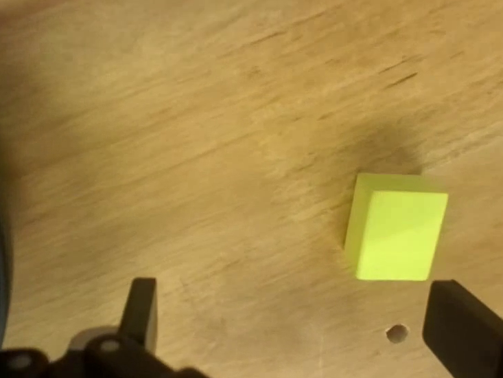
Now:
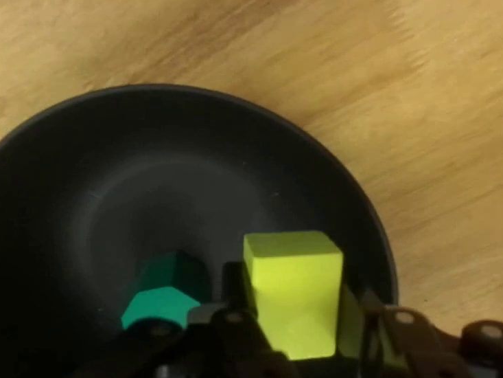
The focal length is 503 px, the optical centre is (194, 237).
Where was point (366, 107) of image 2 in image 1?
[56, 20]
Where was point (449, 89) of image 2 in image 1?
[158, 11]
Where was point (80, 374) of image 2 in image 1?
on the gripper
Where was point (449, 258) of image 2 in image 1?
[169, 228]
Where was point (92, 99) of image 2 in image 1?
out of view
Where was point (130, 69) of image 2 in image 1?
out of view
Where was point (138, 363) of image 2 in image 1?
on the gripper
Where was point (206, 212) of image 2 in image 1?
out of view
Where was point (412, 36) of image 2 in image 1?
out of view
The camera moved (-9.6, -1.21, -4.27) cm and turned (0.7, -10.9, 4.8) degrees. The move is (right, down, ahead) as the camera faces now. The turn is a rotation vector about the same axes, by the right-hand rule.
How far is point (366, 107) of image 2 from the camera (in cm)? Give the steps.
In image 1: (56, 20)
Lens distortion: small
With the camera's turn undone = (56, 20) rotated by (-0.7, 10.9, -4.8) degrees = (139, 43)
Parallax in x = 139 - 366 = -227 px
Pixels from centre = 139 - 194 = -55 px
Depth = (focal length * move right - pixels from centre * move ahead) / parallax = (503 * (-9.6) - (-55) * (-4.27)) / (-227) = (-4828.8 - 234.85) / (-227) = -5063.65 / (-227) = 22.3 cm
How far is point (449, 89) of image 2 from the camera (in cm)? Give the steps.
In image 1: (158, 11)
Lens distortion: small
With the camera's turn undone = (158, 11) rotated by (-0.7, 10.9, -4.8) degrees = (235, 18)
Parallax in x = 235 - 449 = -214 px
Pixels from centre = 235 - 194 = 41 px
Depth = (focal length * move right - pixels from centre * move ahead) / parallax = (503 * (-9.6) - 41 * (-4.27)) / (-214) = (-4828.8 - (-175.07)) / (-214) = -4653.73 / (-214) = 21.7 cm
